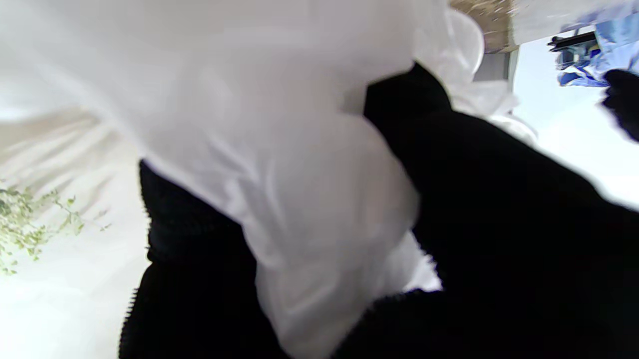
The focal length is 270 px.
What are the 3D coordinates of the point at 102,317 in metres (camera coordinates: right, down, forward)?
(-0.321, 0.215, 0.416)

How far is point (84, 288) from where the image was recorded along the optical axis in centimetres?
40.2

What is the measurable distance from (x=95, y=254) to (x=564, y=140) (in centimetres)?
128.7

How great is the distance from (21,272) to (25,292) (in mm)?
30

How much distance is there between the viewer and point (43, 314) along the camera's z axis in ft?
1.240

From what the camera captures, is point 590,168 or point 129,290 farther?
point 590,168

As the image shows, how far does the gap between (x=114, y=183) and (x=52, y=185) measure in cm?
7.1

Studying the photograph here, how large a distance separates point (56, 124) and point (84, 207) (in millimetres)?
119

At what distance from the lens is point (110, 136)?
0.397m

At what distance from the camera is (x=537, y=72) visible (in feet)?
3.128

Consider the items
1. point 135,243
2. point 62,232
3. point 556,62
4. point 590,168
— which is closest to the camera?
point 62,232

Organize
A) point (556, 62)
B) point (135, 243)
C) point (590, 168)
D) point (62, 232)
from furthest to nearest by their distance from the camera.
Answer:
point (556, 62)
point (590, 168)
point (135, 243)
point (62, 232)

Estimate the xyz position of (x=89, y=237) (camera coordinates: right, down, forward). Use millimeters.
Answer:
(-327, 87, 400)

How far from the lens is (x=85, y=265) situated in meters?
0.400

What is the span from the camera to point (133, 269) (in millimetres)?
435

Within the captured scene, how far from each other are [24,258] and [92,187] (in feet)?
0.402

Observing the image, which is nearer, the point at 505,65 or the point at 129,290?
the point at 129,290

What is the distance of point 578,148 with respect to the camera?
0.874 metres

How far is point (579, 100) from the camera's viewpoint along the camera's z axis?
3.075ft

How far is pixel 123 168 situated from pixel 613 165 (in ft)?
4.229

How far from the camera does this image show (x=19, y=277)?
0.361 m

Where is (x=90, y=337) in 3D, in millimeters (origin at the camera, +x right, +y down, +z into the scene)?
(-336, 244, 410)

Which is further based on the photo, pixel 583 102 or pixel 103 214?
pixel 583 102
